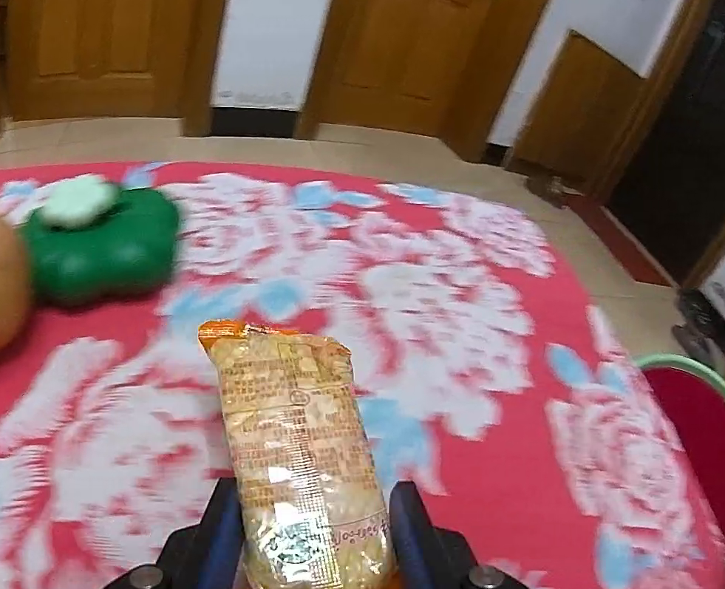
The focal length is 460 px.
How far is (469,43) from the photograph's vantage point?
79.24 inches

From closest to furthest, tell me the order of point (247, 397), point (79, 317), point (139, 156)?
point (247, 397), point (79, 317), point (139, 156)

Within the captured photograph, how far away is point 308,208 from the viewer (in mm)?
310

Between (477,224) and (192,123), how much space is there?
5.083 ft

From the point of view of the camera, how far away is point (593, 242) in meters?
2.038

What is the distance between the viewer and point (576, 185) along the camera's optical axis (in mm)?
2593

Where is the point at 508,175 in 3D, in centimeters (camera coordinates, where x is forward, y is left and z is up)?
(229.7, -77.6, 65.4)

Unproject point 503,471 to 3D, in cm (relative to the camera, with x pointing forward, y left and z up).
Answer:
(19.1, -6.7, -7.8)

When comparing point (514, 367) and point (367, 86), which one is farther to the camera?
point (367, 86)

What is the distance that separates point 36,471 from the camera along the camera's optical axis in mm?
126

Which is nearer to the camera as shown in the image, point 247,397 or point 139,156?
point 247,397

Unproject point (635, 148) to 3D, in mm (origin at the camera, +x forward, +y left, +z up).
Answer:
(2366, -1690, 979)

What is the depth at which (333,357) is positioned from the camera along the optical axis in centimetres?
14.4

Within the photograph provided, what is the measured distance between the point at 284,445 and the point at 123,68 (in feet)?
6.301

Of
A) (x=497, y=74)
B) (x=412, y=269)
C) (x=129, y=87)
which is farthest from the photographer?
(x=497, y=74)

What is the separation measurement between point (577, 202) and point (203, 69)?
6.779 ft

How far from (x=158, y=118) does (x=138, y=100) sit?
0.403ft

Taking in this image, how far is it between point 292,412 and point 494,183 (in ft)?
7.127

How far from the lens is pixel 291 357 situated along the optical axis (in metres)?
0.137

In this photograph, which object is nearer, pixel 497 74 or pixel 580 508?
pixel 580 508

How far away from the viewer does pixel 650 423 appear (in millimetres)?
255

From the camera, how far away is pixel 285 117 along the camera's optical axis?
1724 millimetres

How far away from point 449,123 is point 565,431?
90.67 inches
